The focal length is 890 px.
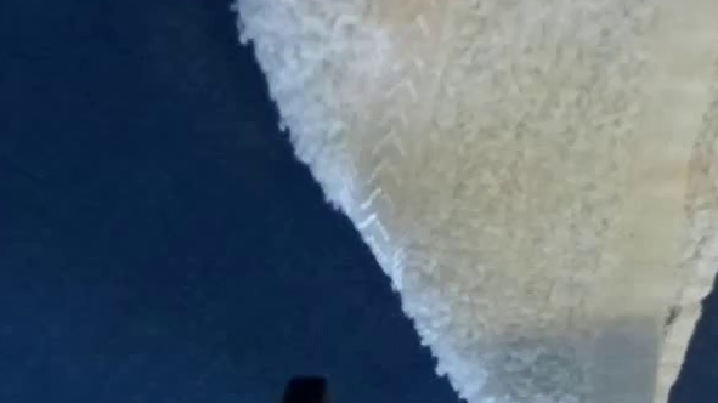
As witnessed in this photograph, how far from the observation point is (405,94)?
18.7 cm

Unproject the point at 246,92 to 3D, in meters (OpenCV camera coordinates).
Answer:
(-0.023, -0.022, 0.186)

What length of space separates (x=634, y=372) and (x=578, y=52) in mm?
74

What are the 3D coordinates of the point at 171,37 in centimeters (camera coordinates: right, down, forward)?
(-3.7, -3.2, 18.3)

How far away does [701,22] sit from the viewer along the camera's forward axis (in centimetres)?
18.9

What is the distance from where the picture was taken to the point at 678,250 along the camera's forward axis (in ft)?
0.653

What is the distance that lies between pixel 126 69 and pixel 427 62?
60 mm

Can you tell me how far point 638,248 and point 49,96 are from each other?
0.423 feet

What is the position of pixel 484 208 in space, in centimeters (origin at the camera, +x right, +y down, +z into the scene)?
(2.7, 0.2, 19.3)

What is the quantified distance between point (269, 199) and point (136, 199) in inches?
1.07

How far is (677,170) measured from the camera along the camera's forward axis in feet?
0.641

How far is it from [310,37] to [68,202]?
6.0 centimetres

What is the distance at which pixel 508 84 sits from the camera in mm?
189

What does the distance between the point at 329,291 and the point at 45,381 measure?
0.065 meters

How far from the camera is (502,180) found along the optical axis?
0.631 ft

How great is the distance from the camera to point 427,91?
187mm

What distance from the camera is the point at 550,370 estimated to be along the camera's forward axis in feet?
0.656

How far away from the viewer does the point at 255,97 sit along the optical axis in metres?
0.186
